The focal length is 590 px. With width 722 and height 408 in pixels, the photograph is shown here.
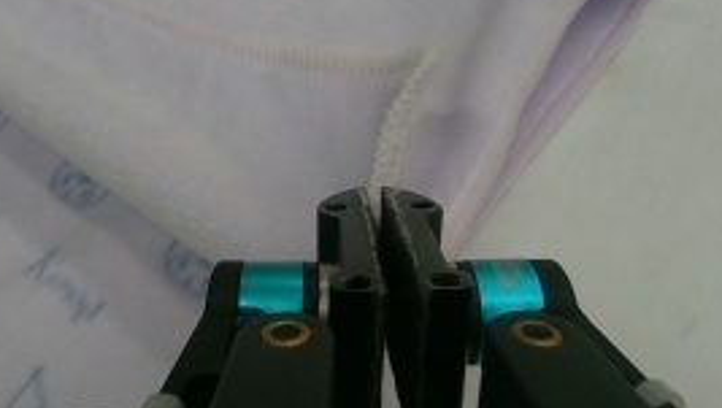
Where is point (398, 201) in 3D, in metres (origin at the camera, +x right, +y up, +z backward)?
(0.006, 0.000, -0.106)

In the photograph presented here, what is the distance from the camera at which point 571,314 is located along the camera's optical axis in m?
0.080

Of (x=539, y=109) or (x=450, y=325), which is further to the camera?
(x=539, y=109)

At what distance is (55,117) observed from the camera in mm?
166

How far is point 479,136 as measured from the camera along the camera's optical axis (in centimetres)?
14.5

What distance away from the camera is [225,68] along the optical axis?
0.587 ft

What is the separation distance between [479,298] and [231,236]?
0.074 m

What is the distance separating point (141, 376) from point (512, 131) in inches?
4.31

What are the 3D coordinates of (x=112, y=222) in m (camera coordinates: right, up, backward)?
(-0.072, -0.005, -0.165)

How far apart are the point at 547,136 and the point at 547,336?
0.107 meters

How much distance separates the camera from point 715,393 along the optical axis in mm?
128

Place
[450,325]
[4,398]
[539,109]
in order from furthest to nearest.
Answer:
[539,109]
[4,398]
[450,325]

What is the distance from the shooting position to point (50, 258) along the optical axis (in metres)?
0.160

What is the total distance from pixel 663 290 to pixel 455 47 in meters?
0.084

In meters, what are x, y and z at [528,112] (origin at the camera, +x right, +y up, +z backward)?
(0.045, 0.025, -0.164)

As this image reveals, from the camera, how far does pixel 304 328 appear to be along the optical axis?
71 millimetres

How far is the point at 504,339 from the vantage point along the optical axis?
70 millimetres

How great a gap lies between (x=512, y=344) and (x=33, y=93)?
0.164m

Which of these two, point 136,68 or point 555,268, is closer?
point 555,268

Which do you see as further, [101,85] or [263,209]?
[101,85]

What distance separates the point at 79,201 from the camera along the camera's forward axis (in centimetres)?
17.0

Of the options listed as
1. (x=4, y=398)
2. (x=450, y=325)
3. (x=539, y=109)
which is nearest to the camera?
(x=450, y=325)

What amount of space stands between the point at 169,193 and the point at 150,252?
0.068 ft
